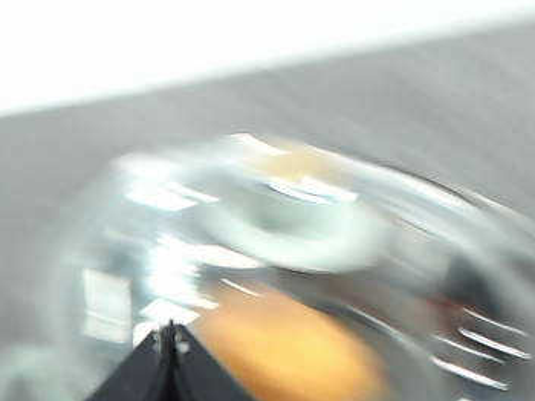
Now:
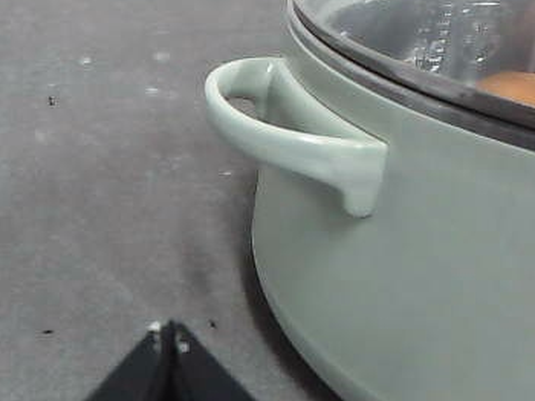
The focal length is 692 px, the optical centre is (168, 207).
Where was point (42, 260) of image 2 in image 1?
out of view
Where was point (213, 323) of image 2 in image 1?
out of view
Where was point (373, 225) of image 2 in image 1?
out of view
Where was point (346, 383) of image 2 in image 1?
out of view
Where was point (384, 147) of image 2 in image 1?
out of view
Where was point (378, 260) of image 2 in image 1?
out of view
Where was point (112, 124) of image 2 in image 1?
out of view
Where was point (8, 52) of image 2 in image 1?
out of view
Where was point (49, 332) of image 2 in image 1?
out of view
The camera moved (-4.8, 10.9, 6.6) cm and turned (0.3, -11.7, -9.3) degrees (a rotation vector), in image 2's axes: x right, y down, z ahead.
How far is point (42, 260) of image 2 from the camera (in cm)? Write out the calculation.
Match in image 1: out of view, so can't triangulate
Estimated depth ≈ 34.2 cm
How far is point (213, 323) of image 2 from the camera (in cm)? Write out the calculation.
Match in image 1: out of view, so can't triangulate
Estimated depth ≈ 30.4 cm
